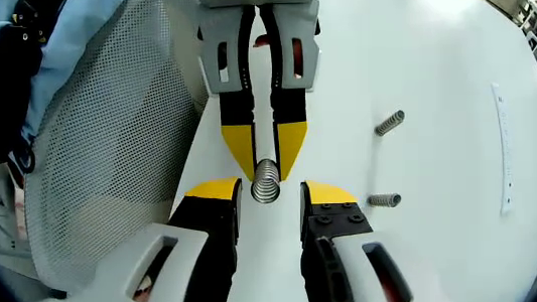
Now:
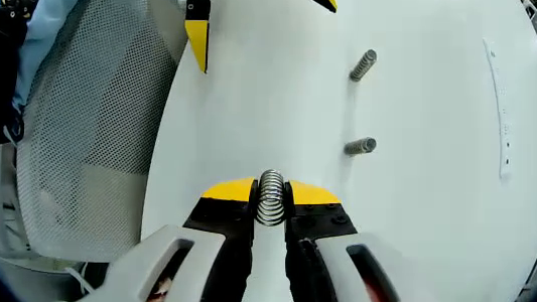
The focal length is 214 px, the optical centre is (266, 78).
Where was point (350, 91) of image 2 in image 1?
[374, 144]
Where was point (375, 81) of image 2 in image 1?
[399, 136]
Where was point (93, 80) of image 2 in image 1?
[112, 118]
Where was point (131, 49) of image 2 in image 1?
[153, 89]
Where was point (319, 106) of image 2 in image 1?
[347, 158]
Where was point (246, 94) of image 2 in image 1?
hidden
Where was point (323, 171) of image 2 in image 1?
hidden
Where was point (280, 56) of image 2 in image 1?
[310, 108]
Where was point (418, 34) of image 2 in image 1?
[434, 84]
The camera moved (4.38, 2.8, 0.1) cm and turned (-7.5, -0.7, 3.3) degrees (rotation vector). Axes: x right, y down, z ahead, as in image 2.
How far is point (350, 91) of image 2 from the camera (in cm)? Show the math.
Match in image 1: (374, 144)
Lens distortion: too large to triangulate
Depth by eye ≈ 25.4 cm
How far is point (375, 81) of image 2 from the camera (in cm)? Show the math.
Match in image 1: (399, 136)
Lens distortion: too large to triangulate
Depth by eye ≈ 25.7 cm
